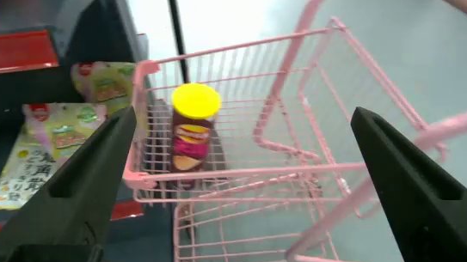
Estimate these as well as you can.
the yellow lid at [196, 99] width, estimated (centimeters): 6.8
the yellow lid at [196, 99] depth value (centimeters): 40.3
